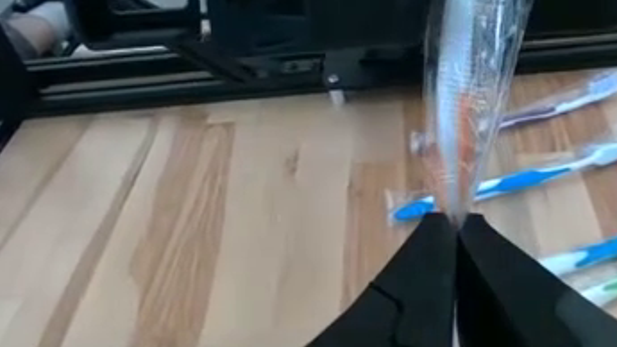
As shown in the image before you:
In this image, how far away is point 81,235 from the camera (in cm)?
45.8

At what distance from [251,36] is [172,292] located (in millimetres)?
289

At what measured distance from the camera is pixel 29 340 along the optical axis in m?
0.40

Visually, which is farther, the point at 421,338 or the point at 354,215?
the point at 354,215

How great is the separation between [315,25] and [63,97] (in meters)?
0.49

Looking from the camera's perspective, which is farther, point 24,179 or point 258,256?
point 24,179

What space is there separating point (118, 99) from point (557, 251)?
40.6 cm

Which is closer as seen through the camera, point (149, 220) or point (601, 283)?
point (601, 283)

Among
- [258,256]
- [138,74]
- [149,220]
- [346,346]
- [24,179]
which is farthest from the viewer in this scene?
[138,74]

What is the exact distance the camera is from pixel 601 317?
0.206 ft

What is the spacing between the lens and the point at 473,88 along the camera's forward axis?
0.10 metres

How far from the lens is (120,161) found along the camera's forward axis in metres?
0.51

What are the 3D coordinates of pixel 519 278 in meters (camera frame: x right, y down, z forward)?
(0.028, 0.014, 0.074)

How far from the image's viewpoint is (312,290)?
0.38 metres

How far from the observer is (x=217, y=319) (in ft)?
1.25

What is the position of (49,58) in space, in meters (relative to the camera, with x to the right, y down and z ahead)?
(-0.252, -0.115, 0.609)

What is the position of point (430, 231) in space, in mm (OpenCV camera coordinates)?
(20, 10, 94)

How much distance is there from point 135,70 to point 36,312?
0.26m

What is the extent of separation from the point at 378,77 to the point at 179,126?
0.590 feet

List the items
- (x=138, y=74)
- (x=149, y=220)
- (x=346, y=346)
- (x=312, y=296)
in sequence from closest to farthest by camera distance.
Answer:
(x=346, y=346), (x=312, y=296), (x=149, y=220), (x=138, y=74)

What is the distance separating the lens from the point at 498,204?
15.58 inches

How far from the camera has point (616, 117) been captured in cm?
43.1

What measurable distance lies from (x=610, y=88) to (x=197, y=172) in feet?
1.14
